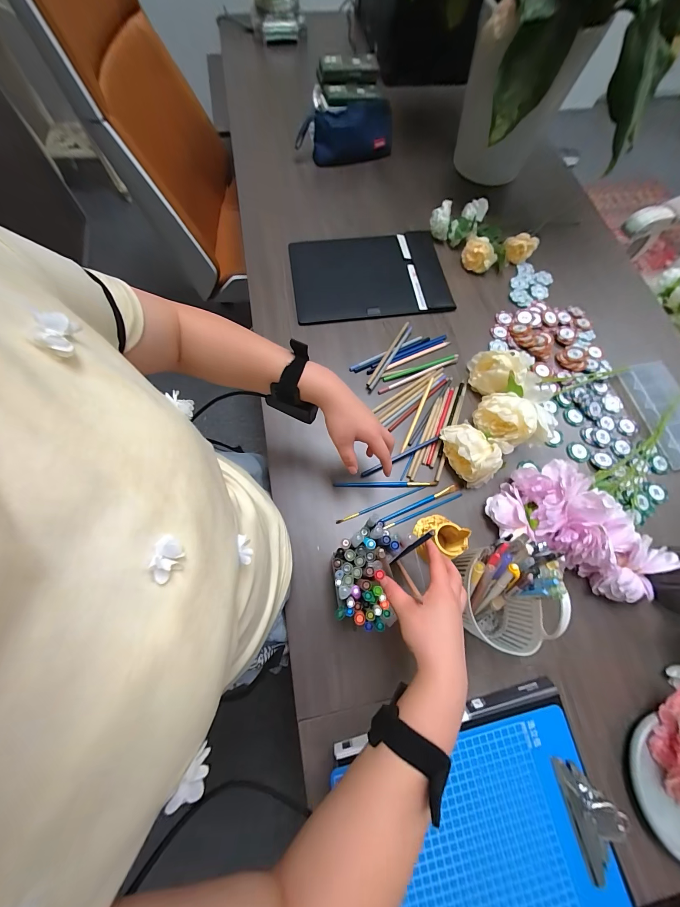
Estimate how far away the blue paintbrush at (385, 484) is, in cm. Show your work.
Edge pixels: (332, 484), (437, 484)
True size parallel to the image plane ≈ 17.8 cm
Size in the image = 437 - 332 = 105 px
Focal length ≈ 310 px
Depth = focal length × true size / size in the image = 310 × 17.8 / 105 = 52.6 cm
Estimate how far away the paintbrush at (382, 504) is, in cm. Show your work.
Edge pixels: (335, 523), (428, 485)
True size parallel to the image plane ≈ 16.6 cm
Size in the image = √((428 - 335)² + (523 - 485)²) = 100 px
Depth = focal length × true size / size in the image = 310 × 16.6 / 100 = 51.5 cm
